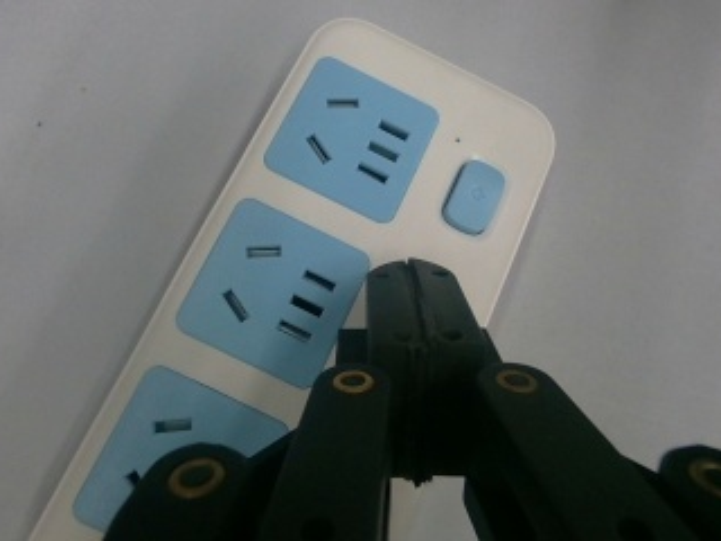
width across the blue button at (474, 194): 0.011 meters
viewer distance to the power strip at (390, 172): 0.120 meters
